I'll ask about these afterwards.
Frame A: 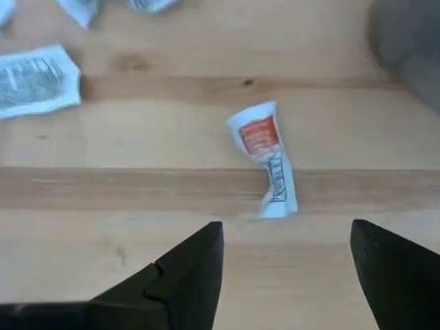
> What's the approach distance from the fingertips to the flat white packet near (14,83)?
6.2 centimeters
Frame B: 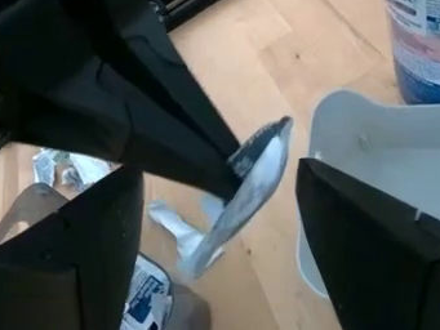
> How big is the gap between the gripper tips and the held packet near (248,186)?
0.8 centimeters
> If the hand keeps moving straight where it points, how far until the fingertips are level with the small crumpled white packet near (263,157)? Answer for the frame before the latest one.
6.4 centimeters
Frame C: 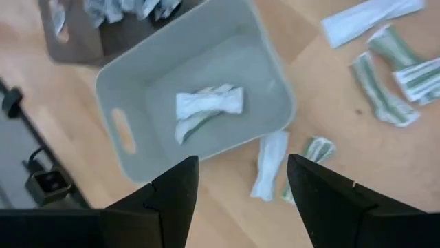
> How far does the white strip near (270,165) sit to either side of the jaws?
right by 4.9 centimeters
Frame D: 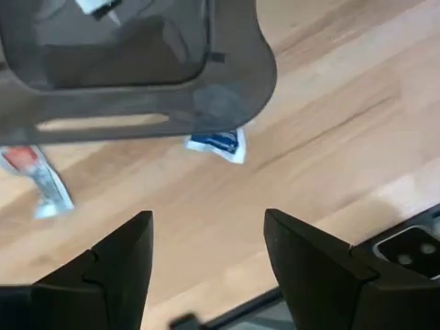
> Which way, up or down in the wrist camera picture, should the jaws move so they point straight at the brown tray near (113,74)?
up
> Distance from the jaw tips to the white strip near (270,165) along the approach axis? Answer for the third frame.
13.9 centimeters
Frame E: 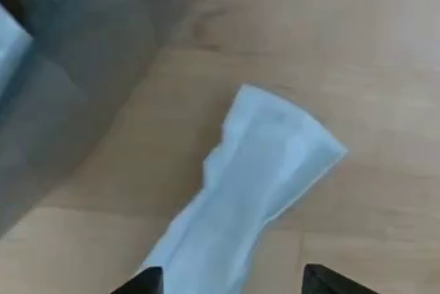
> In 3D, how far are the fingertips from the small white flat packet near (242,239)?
1.6 centimeters
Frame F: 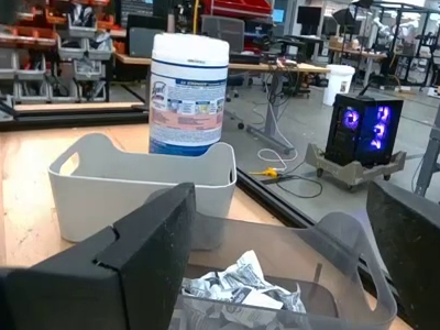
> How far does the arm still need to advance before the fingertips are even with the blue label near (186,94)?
38.1 centimeters
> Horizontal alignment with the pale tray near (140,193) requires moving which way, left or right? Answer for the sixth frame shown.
left
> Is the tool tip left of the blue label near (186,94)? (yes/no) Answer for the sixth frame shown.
no
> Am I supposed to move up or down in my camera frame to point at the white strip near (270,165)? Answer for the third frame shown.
down
